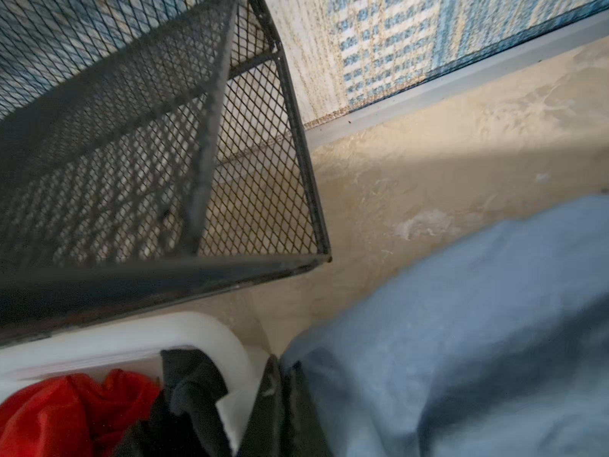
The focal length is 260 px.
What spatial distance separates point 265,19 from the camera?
0.125m

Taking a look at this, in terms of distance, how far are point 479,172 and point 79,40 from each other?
25.7cm

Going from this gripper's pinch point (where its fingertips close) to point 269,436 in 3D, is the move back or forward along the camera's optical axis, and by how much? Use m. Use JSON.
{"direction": "back", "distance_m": 0.034}

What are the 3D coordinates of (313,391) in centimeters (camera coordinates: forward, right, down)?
(13.1, 0.4, 7.6)

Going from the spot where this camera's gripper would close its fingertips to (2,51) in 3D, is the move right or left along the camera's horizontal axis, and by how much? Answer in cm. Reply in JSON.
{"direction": "left", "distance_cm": 14.9}

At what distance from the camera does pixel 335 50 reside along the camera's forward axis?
17.8cm

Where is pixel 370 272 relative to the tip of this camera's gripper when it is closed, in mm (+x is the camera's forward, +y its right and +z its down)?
(104, 57, -18)

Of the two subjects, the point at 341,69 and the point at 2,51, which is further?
the point at 341,69

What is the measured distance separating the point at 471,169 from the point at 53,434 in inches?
13.37

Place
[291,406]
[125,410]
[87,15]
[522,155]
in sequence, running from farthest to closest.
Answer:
1. [125,410]
2. [522,155]
3. [87,15]
4. [291,406]

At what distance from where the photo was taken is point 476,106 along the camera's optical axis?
0.196 meters

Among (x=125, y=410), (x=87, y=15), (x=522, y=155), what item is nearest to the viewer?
(x=87, y=15)

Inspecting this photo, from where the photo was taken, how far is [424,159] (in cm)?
20.0

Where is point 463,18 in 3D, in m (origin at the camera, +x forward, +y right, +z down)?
(0.182, 0.109, -0.135)

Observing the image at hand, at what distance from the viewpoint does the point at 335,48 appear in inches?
6.99

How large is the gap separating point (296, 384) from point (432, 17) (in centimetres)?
21.9

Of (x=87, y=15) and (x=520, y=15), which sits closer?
(x=87, y=15)

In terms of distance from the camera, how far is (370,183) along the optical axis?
20.8 centimetres

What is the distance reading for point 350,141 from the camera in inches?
8.57

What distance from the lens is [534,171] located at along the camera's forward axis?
181mm

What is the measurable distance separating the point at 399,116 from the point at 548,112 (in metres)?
0.092

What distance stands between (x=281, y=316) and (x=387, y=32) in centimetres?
21.0

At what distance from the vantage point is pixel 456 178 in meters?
0.193

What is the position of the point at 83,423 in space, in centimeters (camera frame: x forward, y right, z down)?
(18.1, -16.6, 13.7)

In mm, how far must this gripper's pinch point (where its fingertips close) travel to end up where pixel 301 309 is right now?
114

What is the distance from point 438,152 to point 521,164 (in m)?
0.050

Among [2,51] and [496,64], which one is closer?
[2,51]
